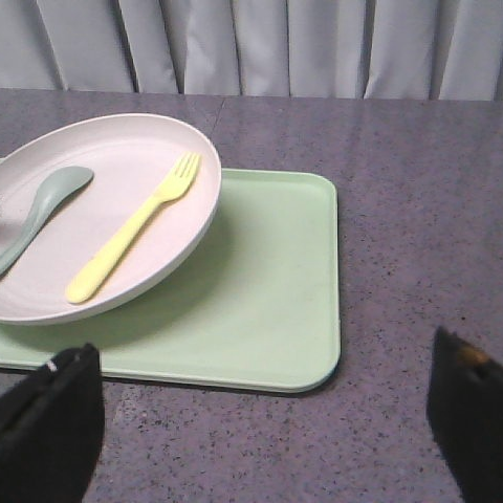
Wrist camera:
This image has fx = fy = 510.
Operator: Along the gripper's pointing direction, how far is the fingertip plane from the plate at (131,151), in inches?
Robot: Around 15.6 in forward.
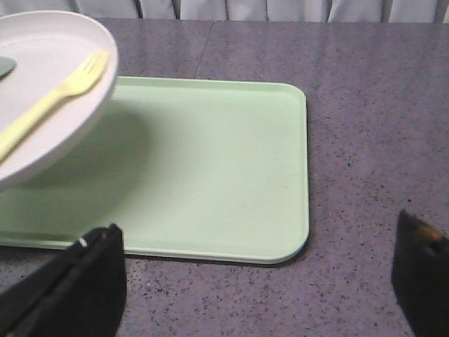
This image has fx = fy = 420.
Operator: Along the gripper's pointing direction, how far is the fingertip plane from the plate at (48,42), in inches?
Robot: Around 13.7 in forward.
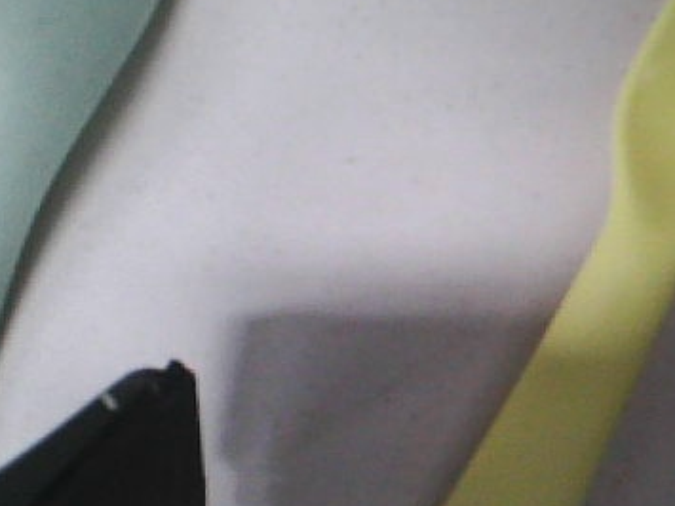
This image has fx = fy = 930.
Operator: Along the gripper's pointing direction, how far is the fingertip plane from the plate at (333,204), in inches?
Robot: Around 1.2 in forward.
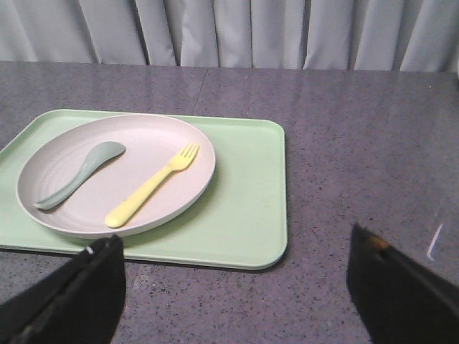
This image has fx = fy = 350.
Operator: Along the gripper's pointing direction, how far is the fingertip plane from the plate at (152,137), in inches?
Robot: Around 15.2 in forward.
